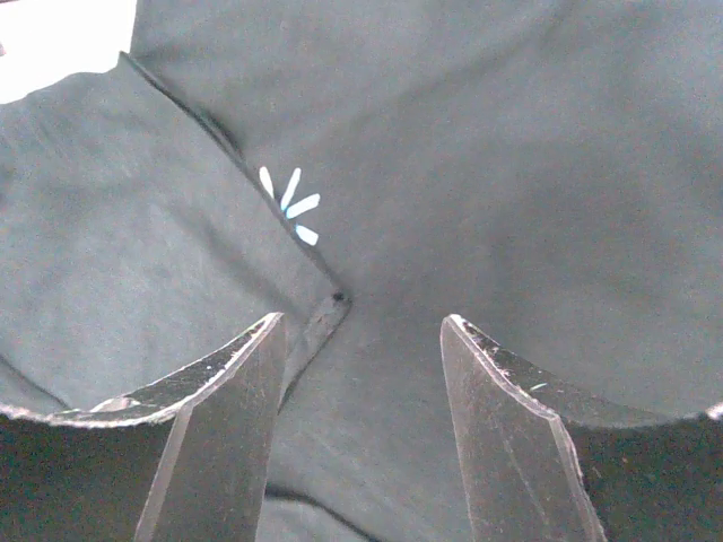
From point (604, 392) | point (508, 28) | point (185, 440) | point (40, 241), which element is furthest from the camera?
point (40, 241)

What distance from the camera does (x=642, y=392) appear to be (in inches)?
6.79

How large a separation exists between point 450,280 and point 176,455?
0.154 metres

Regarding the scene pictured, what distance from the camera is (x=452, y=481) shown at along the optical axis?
190 mm

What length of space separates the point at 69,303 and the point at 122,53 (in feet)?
0.540

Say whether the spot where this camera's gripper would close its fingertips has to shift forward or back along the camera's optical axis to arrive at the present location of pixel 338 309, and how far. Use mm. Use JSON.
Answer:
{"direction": "forward", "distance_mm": 69}

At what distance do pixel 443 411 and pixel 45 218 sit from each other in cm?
27.2

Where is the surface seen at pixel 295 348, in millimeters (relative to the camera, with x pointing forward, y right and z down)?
(222, -37, 40)

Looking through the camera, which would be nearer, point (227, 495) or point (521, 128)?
point (227, 495)

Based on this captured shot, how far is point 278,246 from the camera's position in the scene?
9.20 inches

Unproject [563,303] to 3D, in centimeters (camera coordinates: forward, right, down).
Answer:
(18.6, 8.1, 1.5)

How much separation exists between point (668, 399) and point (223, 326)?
0.675 ft

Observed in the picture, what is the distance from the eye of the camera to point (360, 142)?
225 millimetres

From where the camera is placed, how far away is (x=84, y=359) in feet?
0.846

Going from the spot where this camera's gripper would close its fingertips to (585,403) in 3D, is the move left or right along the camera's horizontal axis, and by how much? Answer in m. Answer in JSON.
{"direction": "right", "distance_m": 0.038}

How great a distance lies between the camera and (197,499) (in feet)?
0.238

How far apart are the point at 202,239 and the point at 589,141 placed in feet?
0.657

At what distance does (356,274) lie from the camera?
8.58 inches

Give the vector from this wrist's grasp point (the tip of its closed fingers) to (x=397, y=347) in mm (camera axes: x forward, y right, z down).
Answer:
(57, 14, 20)

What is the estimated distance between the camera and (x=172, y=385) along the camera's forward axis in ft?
0.287

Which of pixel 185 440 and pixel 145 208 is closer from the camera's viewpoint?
pixel 185 440

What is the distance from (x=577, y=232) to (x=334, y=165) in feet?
0.392

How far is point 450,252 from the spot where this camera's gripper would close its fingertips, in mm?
71

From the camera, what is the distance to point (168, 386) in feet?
0.285

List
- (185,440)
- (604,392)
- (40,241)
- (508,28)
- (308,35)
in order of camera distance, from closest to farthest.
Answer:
(185,440)
(604,392)
(508,28)
(308,35)
(40,241)

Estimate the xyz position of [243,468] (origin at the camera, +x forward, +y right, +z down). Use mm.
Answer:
(99, -28, 45)

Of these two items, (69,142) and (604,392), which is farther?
(69,142)
